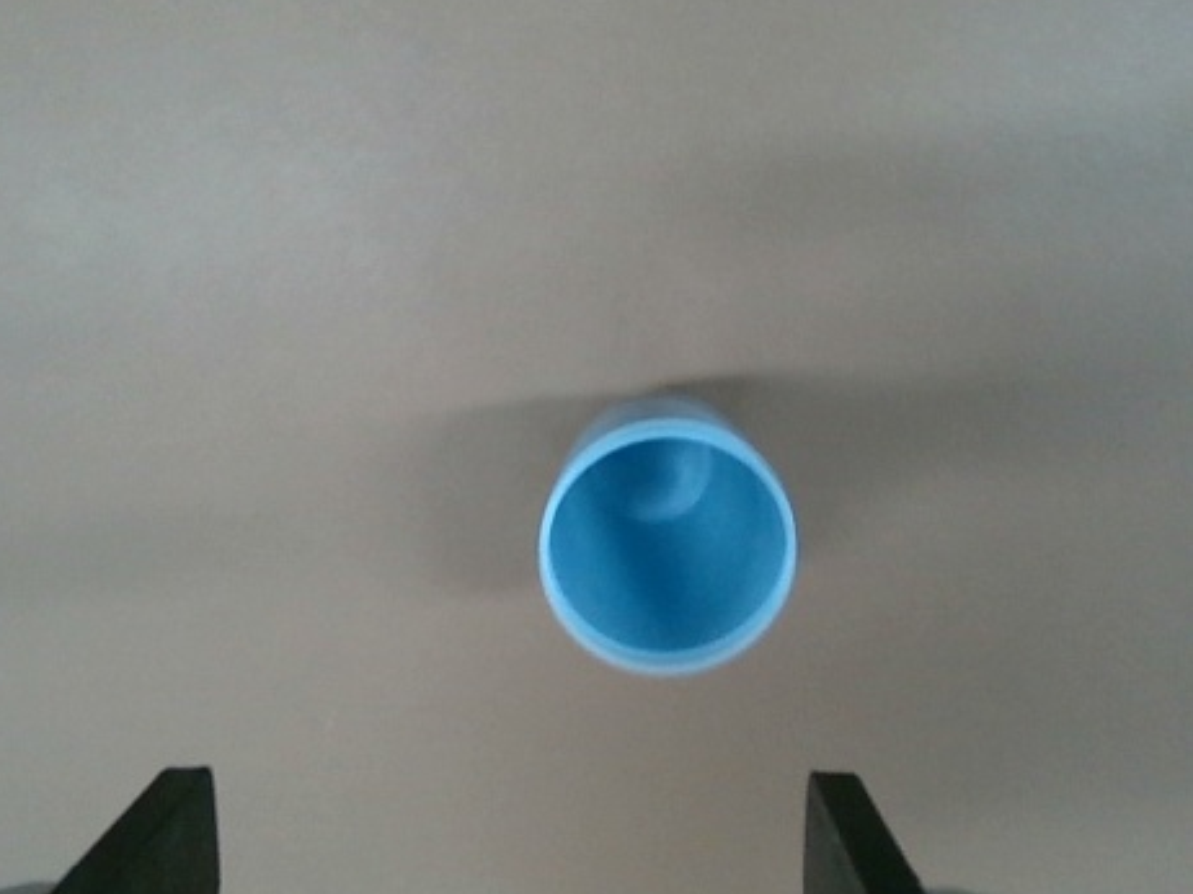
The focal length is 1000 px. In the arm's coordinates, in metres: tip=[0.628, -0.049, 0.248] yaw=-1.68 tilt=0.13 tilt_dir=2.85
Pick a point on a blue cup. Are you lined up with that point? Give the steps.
Blue cup: at (664, 543)
Where the gripper would land: (550, 562)
Error right in the picture ≈ 0.040 m
Error up in the picture ≈ -0.022 m
Picture right, in the arm's axes = (cos(yaw), sin(yaw)) = (cos(-1.68), sin(-1.68)) = (-0.109, -0.994)
Picture up, in the arm's axes = (-sin(yaw), cos(yaw)) = (0.994, -0.109)
Move = error right · picture right + error up · picture up = 0.040 · (-0.109, -0.994) + (-0.022) · (0.994, -0.109) = (-0.026, -0.037) m
Target = tip + move = (0.628, -0.049) + (-0.026, -0.037) = (0.602, -0.086) m
Distance to move = √((-0.026)² + (-0.037)²) = 0.045 m
Lined up (within 0.02 m)? 0.045 ≥ 0.02, so no
